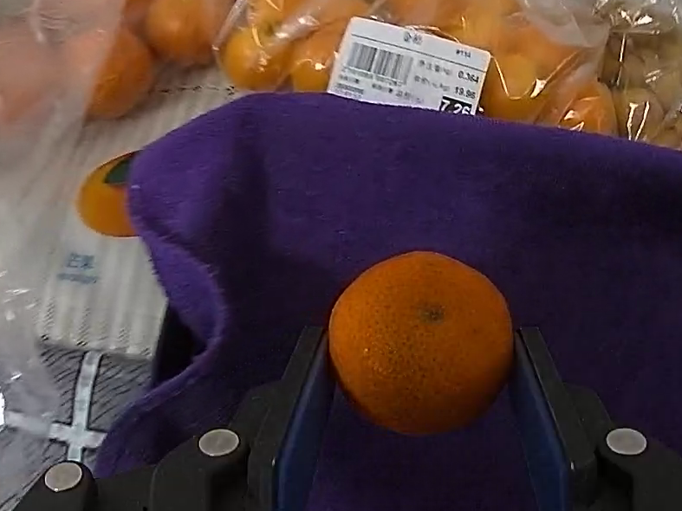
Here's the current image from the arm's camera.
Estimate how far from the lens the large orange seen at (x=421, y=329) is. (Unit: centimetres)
10.3
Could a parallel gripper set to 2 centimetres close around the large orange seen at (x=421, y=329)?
Nope
